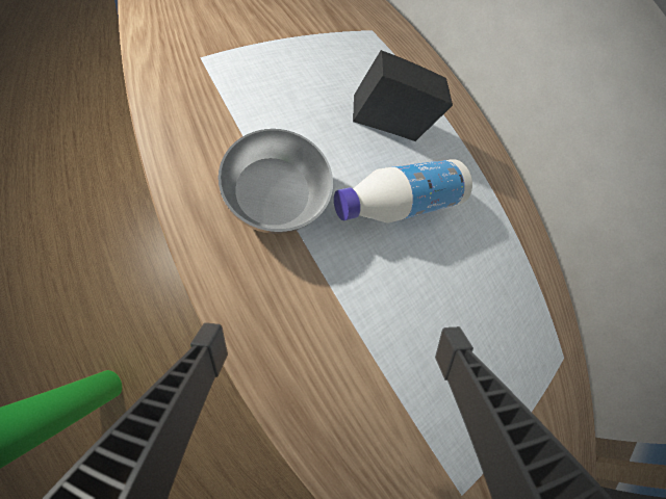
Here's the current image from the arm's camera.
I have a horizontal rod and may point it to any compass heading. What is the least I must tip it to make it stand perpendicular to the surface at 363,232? Roughly 90°
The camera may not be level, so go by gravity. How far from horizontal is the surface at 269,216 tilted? Roughly 0°
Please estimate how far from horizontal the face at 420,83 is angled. Roughly 1°
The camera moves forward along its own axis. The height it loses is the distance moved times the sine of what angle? Roughly 67°
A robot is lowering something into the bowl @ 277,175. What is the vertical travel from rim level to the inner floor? Roughly 3.1 cm
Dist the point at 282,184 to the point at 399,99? Roughly 16.2 cm
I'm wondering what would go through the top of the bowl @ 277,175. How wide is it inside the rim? Roughly 10.0 cm
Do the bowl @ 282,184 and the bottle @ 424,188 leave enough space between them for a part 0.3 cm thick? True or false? True
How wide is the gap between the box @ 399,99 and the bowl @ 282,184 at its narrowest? Roughly 9.2 cm
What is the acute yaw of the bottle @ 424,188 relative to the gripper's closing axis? Roughly 21°
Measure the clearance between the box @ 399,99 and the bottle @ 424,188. Roughly 4.7 cm
